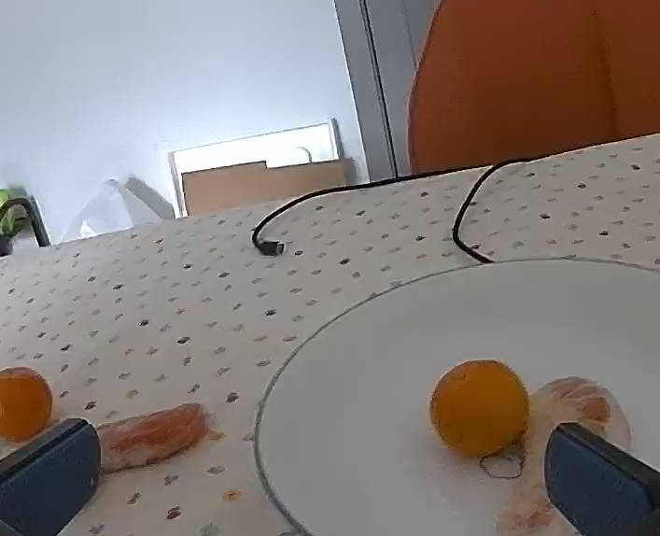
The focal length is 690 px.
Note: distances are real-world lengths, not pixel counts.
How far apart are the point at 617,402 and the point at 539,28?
1.870 ft

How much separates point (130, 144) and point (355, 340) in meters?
1.677

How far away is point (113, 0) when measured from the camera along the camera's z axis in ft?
5.544

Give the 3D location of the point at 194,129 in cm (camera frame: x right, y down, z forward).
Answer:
(-36.2, -37.1, 182.7)

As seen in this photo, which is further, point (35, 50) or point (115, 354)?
point (35, 50)

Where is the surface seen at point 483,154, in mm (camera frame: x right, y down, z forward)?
(161, -119, 718)

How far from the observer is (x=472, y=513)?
243 millimetres

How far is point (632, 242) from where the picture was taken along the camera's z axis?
0.417 m

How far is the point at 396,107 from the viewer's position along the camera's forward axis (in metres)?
1.739

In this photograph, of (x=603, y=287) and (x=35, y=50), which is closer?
(x=603, y=287)

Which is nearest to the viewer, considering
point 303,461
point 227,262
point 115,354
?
point 303,461

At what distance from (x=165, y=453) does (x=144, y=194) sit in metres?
1.662

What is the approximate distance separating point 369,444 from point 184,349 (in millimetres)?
167

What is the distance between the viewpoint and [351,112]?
1772 mm

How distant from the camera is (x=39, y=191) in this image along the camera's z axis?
1.941 m

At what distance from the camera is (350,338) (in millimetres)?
321

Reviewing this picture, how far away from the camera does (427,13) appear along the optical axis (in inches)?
64.22

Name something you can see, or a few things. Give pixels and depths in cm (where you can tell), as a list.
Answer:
- orange chair (598, 63): 73.3 cm
- black cable (369, 186)
